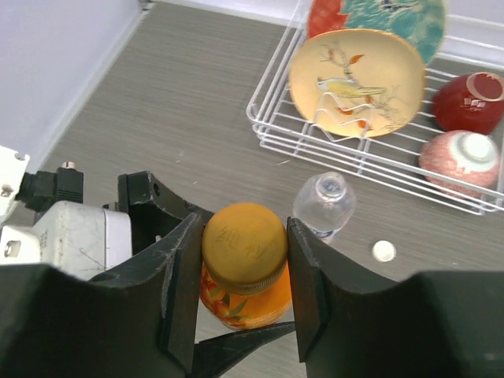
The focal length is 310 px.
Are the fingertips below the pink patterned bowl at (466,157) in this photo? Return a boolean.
true

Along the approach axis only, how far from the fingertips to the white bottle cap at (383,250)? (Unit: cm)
14.6

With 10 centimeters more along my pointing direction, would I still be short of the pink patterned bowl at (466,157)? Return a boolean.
true

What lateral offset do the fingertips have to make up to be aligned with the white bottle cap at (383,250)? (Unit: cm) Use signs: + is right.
20.0

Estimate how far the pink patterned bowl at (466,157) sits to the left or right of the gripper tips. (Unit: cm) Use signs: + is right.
31.3

